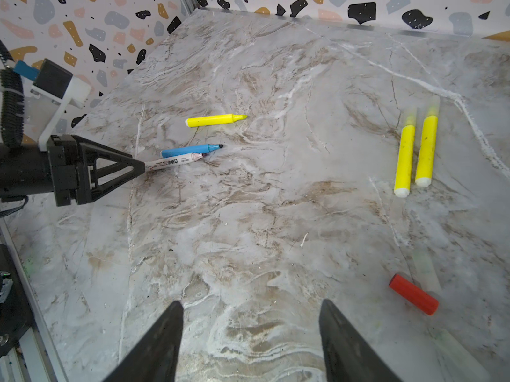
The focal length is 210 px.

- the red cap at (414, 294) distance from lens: 21.2 centimeters
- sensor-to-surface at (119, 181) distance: 28.7 centimeters
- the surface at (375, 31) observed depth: 40.7 centimeters
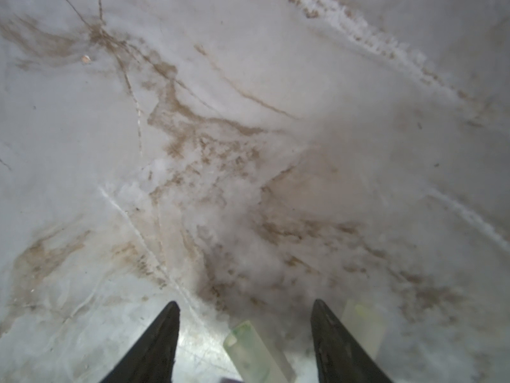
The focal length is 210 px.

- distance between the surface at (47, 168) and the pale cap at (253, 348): 14.4 centimeters
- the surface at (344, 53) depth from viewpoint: 9.7 centimeters
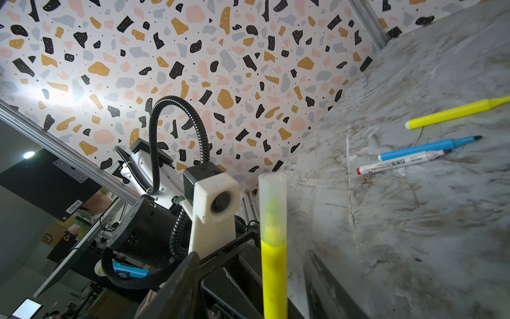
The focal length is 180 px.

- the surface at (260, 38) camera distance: 63.0 centimeters
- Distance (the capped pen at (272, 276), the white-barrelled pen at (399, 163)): 30.9 centimeters
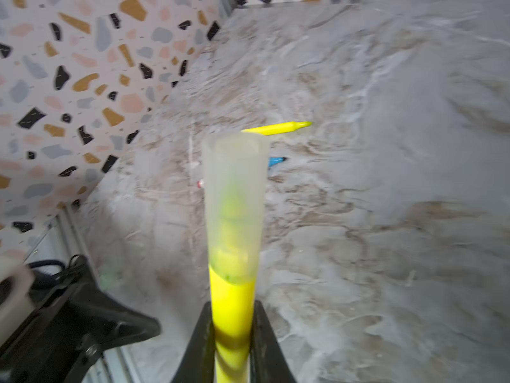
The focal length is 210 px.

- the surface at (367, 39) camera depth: 38.9 centimeters
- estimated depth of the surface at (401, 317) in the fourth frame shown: 22.7 centimeters
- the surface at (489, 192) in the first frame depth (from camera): 24.6 centimeters
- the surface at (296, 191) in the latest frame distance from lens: 32.0 centimeters
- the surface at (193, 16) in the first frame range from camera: 63.0 centimeters
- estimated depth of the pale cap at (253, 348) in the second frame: 10.0 centimeters
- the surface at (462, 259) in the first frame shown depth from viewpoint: 22.6 centimeters
